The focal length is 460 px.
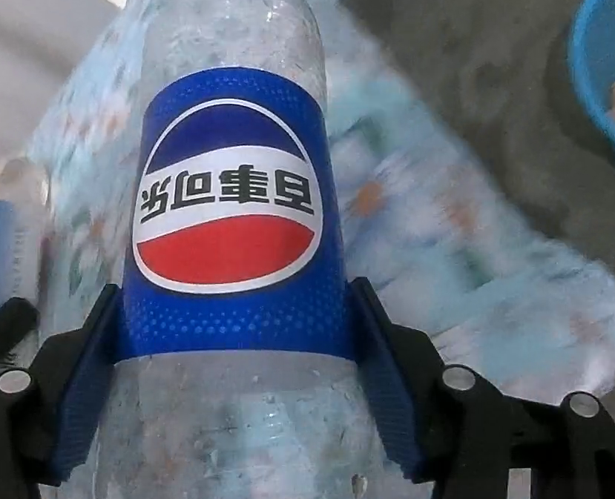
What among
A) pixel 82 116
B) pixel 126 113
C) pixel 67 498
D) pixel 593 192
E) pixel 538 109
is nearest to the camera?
pixel 67 498

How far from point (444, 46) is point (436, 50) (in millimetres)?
19

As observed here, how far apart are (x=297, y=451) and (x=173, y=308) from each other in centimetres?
3.9

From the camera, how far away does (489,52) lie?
0.704 m

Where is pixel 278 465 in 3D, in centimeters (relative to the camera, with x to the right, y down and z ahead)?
(-0.4, 4.2, 8.2)

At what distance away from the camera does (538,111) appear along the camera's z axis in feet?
2.066

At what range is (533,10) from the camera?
2.154 feet

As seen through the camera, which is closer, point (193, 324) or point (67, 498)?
point (193, 324)

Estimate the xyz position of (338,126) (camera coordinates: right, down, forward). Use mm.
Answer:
(16, -60, 221)

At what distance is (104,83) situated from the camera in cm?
43.4

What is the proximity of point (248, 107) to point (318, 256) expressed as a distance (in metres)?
0.041

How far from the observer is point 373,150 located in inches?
8.27

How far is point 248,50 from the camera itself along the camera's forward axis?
0.399 ft

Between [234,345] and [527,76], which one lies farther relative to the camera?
[527,76]

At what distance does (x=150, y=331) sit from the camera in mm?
93

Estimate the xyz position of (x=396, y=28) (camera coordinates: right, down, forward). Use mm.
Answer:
(199, -447, 857)

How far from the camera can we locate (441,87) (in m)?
0.758

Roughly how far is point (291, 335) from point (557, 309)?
6.01 inches

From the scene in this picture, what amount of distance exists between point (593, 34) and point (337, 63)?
0.367 meters

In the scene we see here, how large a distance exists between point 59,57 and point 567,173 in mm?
1269

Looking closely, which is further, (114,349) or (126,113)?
(126,113)

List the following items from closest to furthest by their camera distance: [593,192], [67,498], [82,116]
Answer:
[67,498] → [82,116] → [593,192]

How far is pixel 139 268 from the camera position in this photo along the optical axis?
9.9 cm
